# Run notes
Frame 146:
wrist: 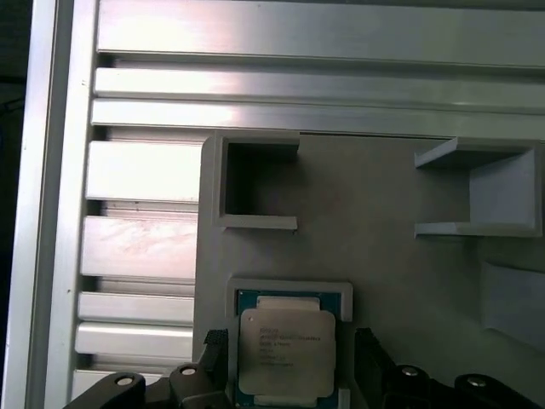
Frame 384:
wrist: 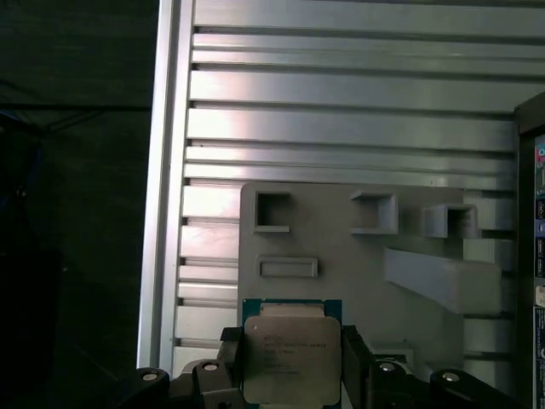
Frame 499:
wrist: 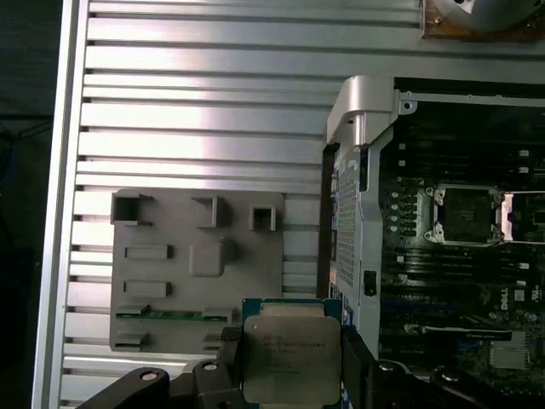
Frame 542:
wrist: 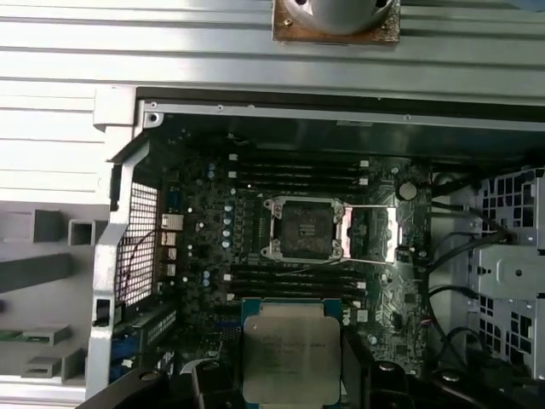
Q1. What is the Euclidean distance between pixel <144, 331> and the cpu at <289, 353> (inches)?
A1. around 7.4 in

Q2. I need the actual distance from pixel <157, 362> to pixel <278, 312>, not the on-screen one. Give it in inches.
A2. around 8.8 in

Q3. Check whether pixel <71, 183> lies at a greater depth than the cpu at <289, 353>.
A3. yes

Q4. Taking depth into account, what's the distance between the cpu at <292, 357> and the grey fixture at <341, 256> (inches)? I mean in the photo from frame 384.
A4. around 7.4 in

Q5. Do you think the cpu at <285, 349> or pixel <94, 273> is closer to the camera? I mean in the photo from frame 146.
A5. the cpu at <285, 349>

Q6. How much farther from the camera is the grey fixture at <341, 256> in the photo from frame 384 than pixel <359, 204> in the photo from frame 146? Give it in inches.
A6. 6.3 in

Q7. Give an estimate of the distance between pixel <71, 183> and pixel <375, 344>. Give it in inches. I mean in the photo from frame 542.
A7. around 16.3 in

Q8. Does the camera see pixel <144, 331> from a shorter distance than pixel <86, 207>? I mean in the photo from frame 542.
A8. yes

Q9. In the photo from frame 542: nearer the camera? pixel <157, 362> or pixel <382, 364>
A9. pixel <382, 364>

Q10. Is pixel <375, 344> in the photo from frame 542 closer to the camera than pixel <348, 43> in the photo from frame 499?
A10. yes

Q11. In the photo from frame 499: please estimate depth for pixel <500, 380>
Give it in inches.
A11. around 15.4 in

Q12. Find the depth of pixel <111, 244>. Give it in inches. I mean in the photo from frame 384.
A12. around 46.3 in

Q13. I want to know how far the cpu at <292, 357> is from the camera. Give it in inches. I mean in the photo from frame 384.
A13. around 5.8 in

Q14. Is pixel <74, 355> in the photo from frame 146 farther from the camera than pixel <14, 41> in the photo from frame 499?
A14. no

